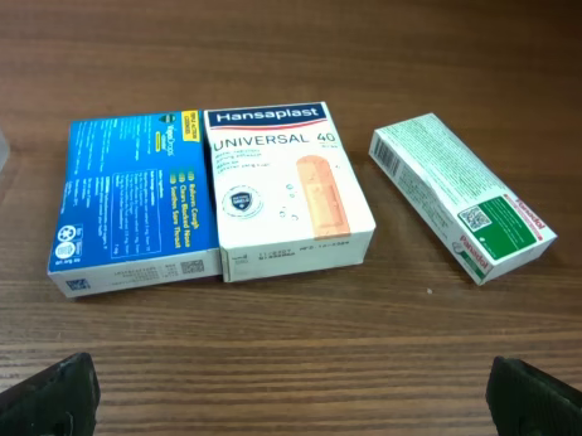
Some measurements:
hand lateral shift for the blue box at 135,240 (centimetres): left by 8.4
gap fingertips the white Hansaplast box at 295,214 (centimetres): 12.2
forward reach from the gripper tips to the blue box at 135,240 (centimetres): 10.9
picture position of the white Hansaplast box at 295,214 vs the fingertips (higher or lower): higher
